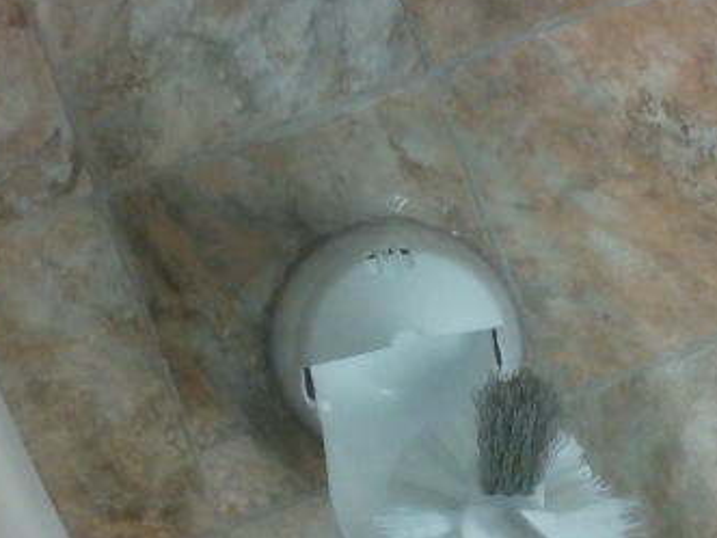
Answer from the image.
From the lens, point [519, 1] is about 73.4 cm away.
From the lens, point [659, 271] is about 72.4 cm away.
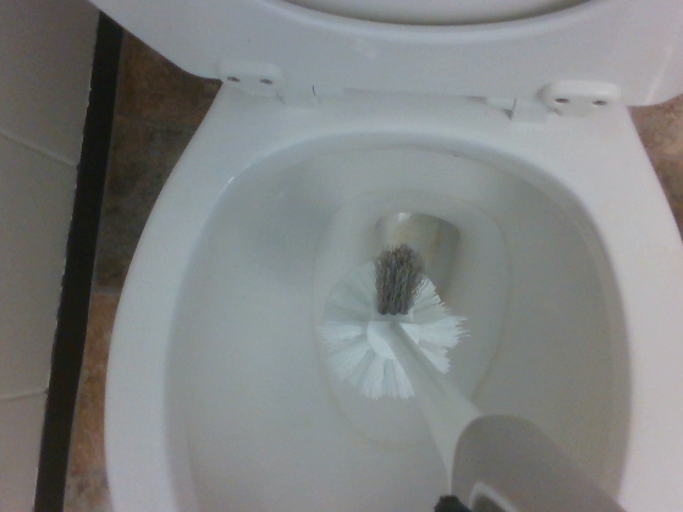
From the lens, point [676, 317] is about 42.9 cm away.
From the lens, point [248, 488] is about 53.1 cm away.
